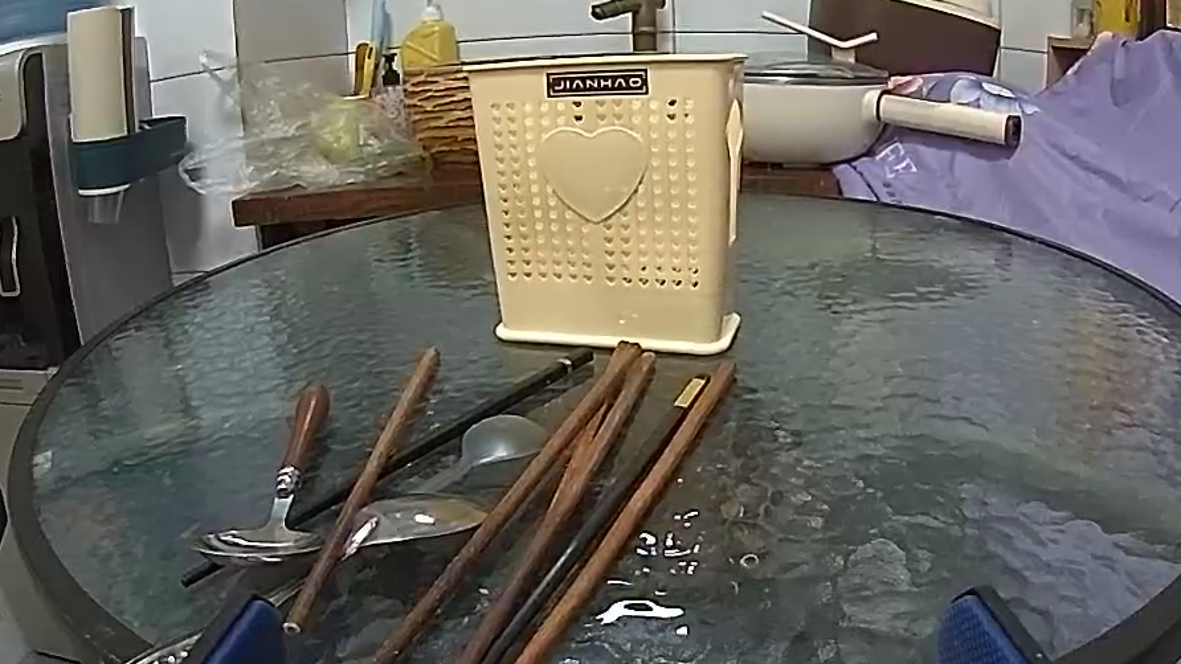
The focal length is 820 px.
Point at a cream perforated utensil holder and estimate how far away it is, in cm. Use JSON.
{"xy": [612, 159], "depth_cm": 40.6}
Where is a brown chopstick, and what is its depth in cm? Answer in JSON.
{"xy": [428, 361], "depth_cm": 42.4}
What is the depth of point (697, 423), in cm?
34.6
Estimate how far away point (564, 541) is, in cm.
27.7
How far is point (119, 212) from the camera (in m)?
0.906
